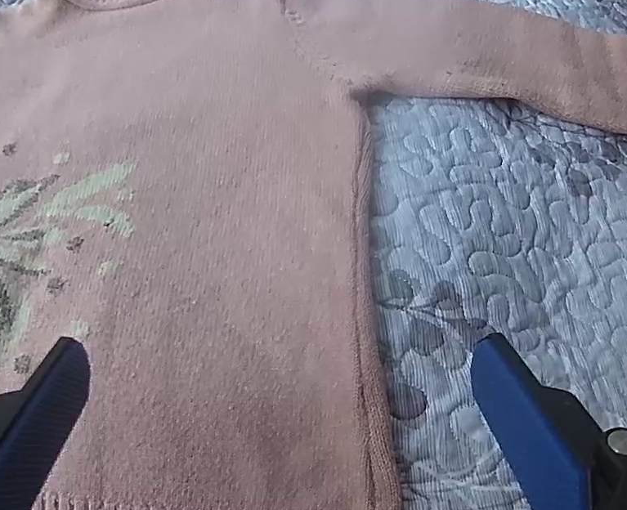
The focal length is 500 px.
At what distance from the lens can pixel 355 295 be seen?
29.4 cm

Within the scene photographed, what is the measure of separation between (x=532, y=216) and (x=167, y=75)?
31.4 cm

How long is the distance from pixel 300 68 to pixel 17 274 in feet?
0.889

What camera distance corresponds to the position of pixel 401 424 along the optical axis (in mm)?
273

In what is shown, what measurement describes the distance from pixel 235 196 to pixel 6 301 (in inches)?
6.88

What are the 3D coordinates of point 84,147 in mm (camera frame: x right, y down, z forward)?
(-178, -81, 356)

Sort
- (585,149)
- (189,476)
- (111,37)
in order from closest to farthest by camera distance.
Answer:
(189,476) → (585,149) → (111,37)

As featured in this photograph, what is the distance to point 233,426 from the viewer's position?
10.49 inches

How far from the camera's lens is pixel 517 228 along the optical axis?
0.325 metres

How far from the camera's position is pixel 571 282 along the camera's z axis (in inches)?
12.17

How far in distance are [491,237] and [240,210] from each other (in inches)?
6.63

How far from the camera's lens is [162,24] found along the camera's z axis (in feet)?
1.421

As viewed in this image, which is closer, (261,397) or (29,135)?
(261,397)

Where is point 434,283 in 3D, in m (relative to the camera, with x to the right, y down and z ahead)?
(0.075, 0.018, 0.304)

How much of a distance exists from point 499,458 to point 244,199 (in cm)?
23.2

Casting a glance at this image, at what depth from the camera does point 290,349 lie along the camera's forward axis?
285 mm

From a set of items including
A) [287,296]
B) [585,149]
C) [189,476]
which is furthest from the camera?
[585,149]

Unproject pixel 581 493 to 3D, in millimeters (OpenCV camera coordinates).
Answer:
(46, 41, 70)

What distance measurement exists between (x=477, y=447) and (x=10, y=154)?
0.399 m

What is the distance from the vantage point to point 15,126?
366 millimetres

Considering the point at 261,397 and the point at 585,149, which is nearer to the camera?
the point at 261,397

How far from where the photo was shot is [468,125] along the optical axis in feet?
1.188

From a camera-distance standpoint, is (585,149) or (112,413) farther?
(585,149)
